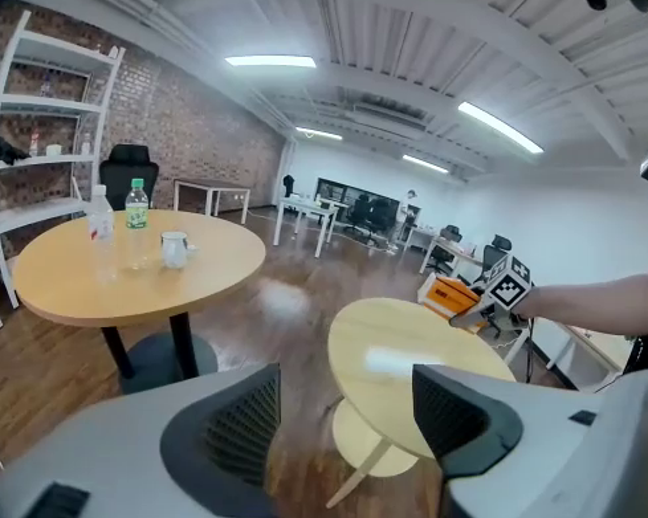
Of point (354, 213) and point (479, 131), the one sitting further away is point (354, 213).
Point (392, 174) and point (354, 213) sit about 160 cm from each other.
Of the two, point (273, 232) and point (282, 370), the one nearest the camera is point (282, 370).
